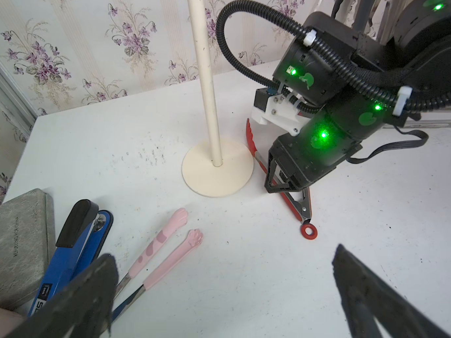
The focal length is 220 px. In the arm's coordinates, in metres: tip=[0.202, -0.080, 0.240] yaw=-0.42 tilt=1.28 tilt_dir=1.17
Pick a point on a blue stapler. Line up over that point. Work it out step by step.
Blue stapler: pixel (78, 251)
Spot straight below the gripper: below the image
Error right in the image ≈ -0.217 m
Error up in the image ≈ 0.086 m
Image right, in the arm's axes = (cos(yaw), sin(yaw)) = (cos(-0.42), sin(-0.42)) = (0.913, -0.408)
Image up, in the arm's axes = (-sin(yaw), cos(yaw)) = (0.408, 0.913)
Move = error right × image right + error up × image up = -0.217 × (0.913, -0.408) + 0.086 × (0.408, 0.913) = (-0.163, 0.167) m
New position = tip + move = (0.202, -0.080) + (-0.163, 0.167) = (0.039, 0.087) m
Length of the move = √((-0.163)² + 0.167²) = 0.233 m
Lined up to begin with (within 0.02 m)? 0.233 ≥ 0.02, so no
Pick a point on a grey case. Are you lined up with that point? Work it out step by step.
Grey case: pixel (20, 244)
Spot straight below the gripper: below the image
Error right in the image ≈ -0.307 m
Error up in the image ≈ 0.097 m
Image right, in the arm's axes = (cos(yaw), sin(yaw)) = (cos(-0.42), sin(-0.42)) = (0.913, -0.408)
Image up, in the arm's axes = (-sin(yaw), cos(yaw)) = (0.408, 0.913)
Move = error right × image right + error up × image up = -0.307 × (0.913, -0.408) + 0.097 × (0.408, 0.913) = (-0.241, 0.214) m
New position = tip + move = (0.202, -0.080) + (-0.241, 0.214) = (-0.039, 0.134) m
Length of the move = √((-0.241)² + 0.214²) = 0.322 m
Lined up (within 0.02 m)? 0.322 ≥ 0.02, so no
